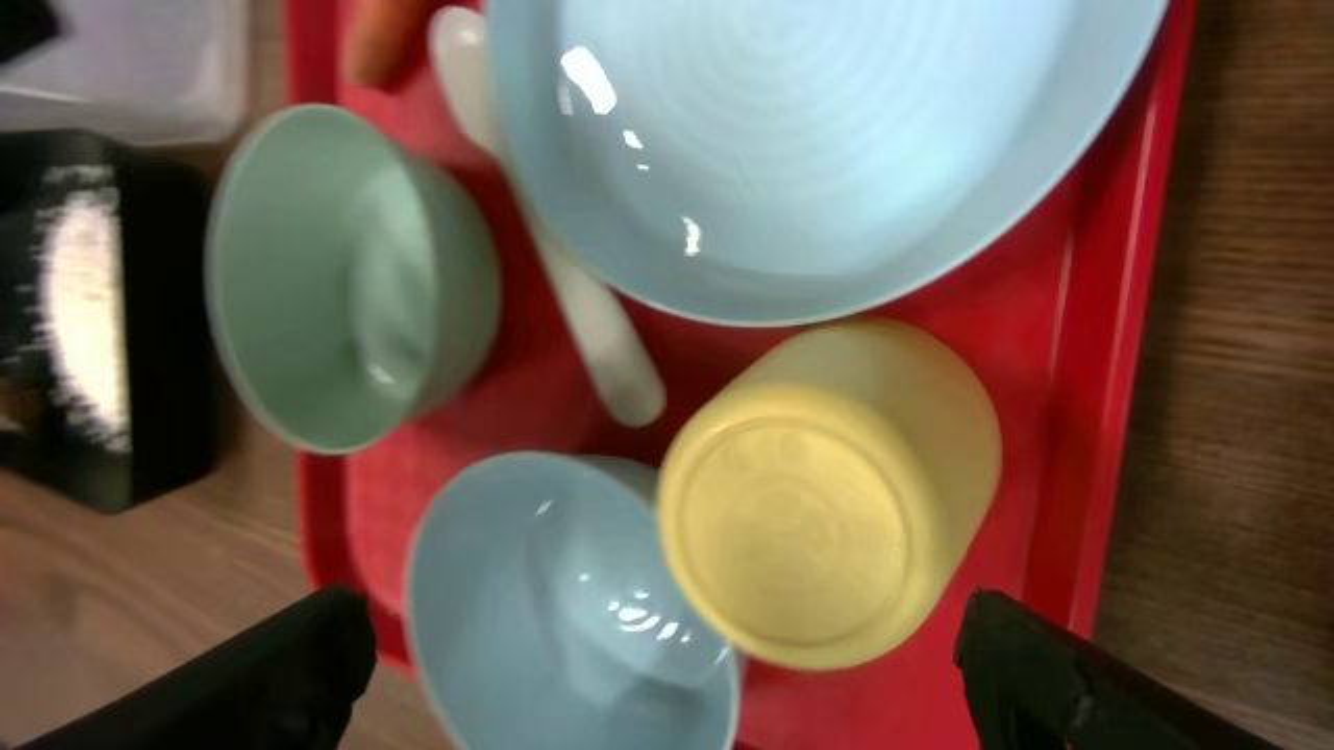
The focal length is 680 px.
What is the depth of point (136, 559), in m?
0.407
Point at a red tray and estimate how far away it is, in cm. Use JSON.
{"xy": [1034, 311], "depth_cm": 17.8}
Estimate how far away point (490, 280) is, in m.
0.237
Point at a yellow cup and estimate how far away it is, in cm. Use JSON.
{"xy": [830, 469], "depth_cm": 12.0}
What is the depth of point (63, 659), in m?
0.467
